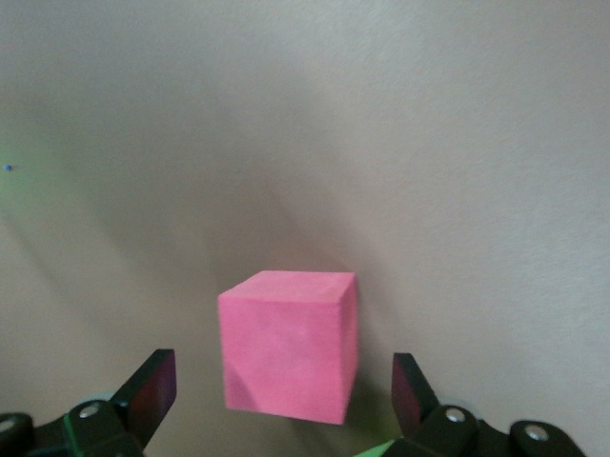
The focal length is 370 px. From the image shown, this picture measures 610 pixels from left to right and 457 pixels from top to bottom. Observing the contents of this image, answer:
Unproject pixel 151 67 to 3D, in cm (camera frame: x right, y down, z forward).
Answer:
(-10.1, -10.7, 23.7)

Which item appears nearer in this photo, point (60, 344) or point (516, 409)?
point (516, 409)

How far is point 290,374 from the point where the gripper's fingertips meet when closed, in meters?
0.008

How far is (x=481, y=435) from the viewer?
0.100 m

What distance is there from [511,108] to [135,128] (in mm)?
226

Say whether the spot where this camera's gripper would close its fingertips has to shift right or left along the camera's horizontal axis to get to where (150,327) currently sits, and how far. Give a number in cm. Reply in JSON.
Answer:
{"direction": "left", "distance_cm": 10.2}

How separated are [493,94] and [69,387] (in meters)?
0.356

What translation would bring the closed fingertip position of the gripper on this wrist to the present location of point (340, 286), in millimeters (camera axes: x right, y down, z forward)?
(27, -35, 26)

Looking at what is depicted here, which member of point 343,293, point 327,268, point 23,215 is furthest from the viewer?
point 23,215

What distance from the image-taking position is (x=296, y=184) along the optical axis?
221 mm

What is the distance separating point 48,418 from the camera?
0.296m

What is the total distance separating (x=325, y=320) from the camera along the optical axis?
6.49 inches

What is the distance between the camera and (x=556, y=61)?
18.0 centimetres

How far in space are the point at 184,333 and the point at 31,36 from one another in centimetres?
23.4

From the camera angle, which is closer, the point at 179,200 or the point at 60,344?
the point at 179,200

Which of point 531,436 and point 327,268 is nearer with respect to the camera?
point 531,436

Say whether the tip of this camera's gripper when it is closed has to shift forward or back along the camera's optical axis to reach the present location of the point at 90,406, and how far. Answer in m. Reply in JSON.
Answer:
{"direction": "back", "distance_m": 0.059}

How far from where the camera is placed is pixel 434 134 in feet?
0.651

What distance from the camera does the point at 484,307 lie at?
202mm

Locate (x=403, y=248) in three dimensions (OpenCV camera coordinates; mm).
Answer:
(54, 9, 210)

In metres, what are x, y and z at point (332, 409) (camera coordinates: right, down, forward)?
(0.011, 0.082, 0.170)

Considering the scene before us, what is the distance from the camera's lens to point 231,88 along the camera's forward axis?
0.225 metres

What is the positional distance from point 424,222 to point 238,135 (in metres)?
0.122

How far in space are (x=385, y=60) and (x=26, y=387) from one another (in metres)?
0.363

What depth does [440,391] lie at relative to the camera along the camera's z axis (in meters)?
0.214

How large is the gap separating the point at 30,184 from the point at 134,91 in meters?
0.113

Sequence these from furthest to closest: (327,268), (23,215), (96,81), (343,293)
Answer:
1. (23,215)
2. (96,81)
3. (327,268)
4. (343,293)
